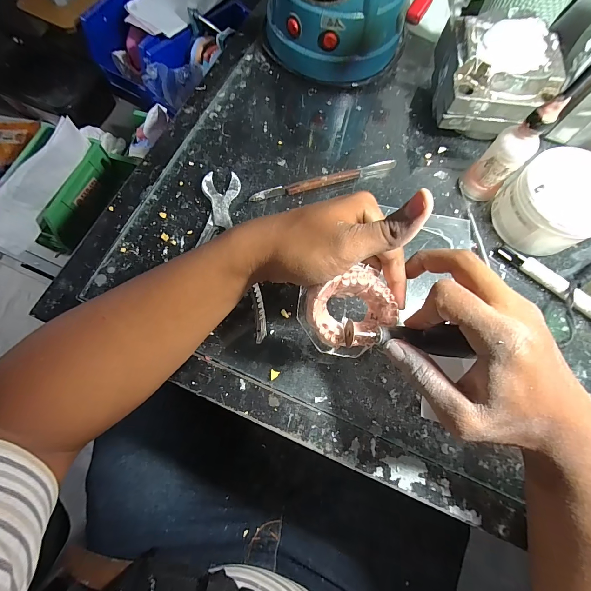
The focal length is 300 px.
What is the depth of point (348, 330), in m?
0.23
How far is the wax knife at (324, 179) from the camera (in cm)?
34.7
